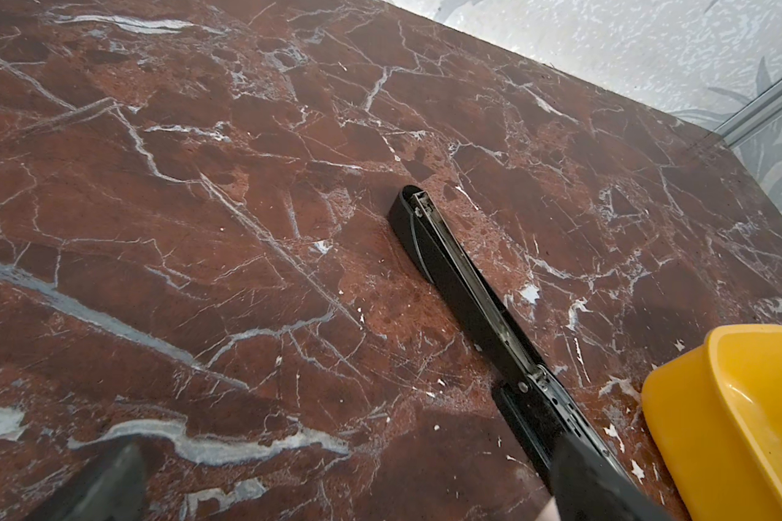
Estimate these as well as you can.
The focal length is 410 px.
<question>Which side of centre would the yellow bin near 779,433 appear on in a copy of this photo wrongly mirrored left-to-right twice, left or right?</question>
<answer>right</answer>
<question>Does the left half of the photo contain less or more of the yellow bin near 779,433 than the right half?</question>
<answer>less</answer>
